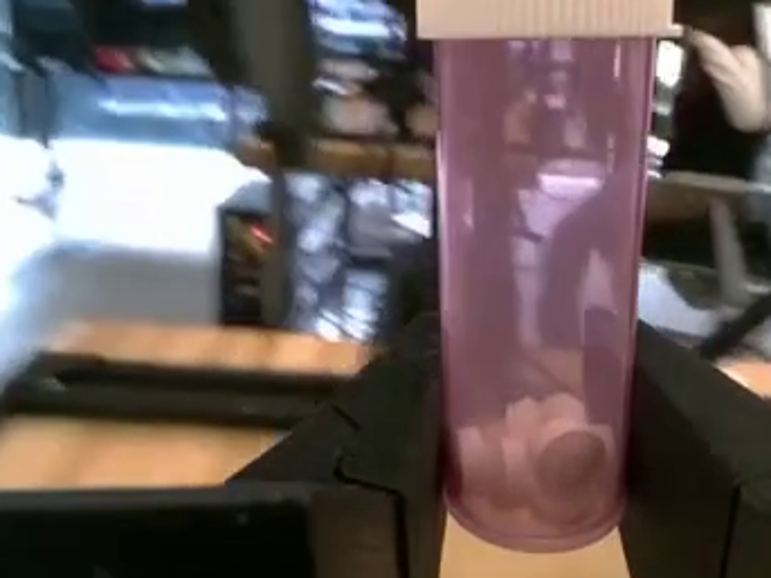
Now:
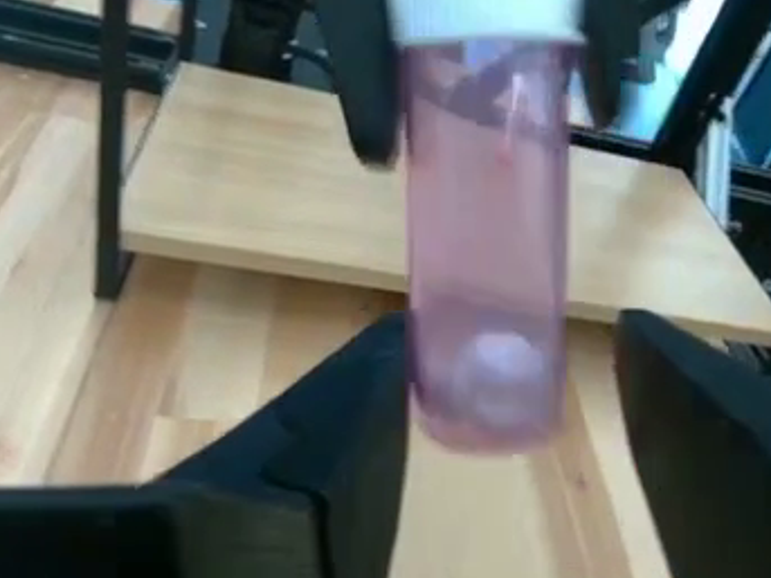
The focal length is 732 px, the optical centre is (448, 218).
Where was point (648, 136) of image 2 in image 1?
out of view
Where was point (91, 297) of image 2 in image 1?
out of view
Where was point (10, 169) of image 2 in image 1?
hidden
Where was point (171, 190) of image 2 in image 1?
hidden
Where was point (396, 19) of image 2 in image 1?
moved
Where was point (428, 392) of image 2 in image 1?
moved
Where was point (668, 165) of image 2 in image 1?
out of view
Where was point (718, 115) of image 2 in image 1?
out of view
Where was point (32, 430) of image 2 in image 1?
out of view
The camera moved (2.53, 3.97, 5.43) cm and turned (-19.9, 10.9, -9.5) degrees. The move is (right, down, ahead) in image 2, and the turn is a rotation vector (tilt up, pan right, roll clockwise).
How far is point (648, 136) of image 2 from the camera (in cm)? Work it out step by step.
Match in image 1: out of view, so can't triangulate
Depth by eye ≈ 65.6 cm
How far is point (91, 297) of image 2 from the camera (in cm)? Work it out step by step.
Match in image 1: out of view, so can't triangulate
Depth by eye ≈ 37.0 cm
